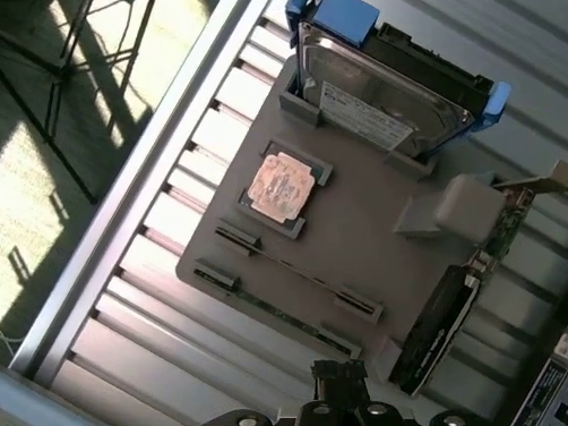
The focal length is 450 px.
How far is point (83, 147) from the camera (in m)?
1.186
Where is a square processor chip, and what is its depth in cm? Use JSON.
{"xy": [281, 187], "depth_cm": 34.8}
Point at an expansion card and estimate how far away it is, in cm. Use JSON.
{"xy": [441, 314], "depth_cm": 29.4}
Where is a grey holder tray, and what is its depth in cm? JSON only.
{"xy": [352, 236], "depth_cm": 36.2}
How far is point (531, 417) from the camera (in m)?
0.354
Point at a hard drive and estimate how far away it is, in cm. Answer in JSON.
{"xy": [379, 93], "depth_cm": 24.1}
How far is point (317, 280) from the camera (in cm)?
35.2
